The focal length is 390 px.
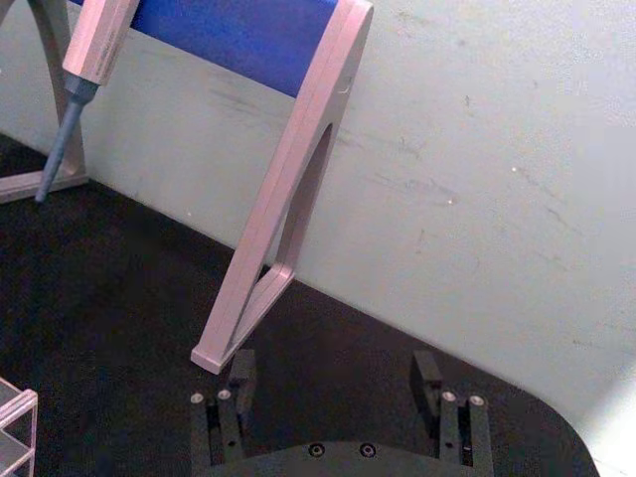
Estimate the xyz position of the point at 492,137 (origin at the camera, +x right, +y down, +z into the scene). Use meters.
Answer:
(0.160, -0.091, 0.352)

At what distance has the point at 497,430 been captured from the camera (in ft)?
1.15

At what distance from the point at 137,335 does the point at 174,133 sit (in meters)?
0.24

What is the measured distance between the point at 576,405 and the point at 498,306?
14.1 centimetres

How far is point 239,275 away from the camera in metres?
0.28

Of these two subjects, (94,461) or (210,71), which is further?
(210,71)

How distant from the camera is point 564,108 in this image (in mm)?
329

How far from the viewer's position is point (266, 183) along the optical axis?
0.874 ft

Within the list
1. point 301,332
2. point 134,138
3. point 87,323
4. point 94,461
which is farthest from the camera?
point 134,138

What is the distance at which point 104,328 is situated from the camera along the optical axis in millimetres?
296

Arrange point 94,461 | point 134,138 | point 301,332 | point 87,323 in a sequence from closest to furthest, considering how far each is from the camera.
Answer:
point 94,461
point 87,323
point 301,332
point 134,138

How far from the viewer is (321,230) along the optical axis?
42.7 cm

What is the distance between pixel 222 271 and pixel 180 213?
4.27 inches

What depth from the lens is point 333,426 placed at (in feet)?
0.96

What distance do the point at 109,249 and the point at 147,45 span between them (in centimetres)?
22.2

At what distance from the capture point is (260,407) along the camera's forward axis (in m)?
0.28

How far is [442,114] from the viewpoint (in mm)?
356

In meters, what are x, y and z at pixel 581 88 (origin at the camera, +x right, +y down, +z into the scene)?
(0.221, -0.124, 0.321)

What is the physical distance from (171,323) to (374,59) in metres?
0.29

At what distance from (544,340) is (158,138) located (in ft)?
1.55

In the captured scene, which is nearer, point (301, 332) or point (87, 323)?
point (87, 323)

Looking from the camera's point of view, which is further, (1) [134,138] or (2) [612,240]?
(1) [134,138]

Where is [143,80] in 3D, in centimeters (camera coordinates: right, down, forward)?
(-19.0, -17.4, 42.8)
